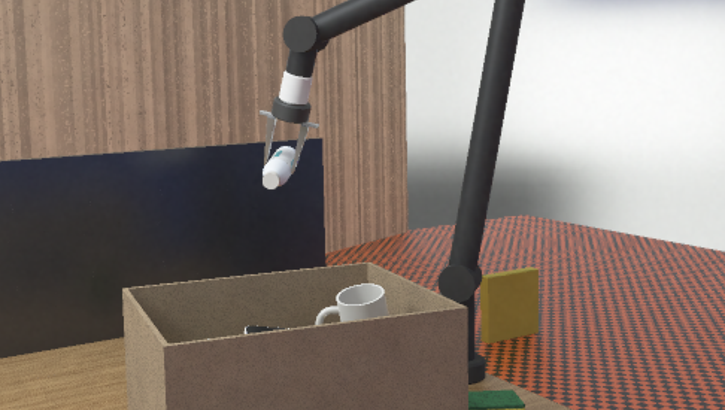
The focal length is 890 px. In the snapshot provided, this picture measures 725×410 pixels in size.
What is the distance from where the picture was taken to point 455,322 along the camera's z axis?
1178 mm

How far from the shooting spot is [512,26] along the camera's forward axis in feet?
4.69

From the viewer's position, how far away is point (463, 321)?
1.18m

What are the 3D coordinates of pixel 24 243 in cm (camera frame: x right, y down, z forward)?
(-64.5, 7.6, 165.4)

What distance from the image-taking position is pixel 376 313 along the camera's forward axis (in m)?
1.24

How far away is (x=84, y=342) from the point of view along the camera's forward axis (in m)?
1.74

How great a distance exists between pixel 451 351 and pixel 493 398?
0.24 metres

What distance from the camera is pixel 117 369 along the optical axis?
1601 mm

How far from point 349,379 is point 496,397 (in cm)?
35.1

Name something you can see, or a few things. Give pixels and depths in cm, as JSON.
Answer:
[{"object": "bottle", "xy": [278, 167], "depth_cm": 156.7}, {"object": "sponge", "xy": [496, 407], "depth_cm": 135.9}]

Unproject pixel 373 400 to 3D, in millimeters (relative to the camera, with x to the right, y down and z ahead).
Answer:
(13, 246, 1143)

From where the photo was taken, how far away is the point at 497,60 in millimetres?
1440

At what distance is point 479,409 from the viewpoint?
4.450 ft
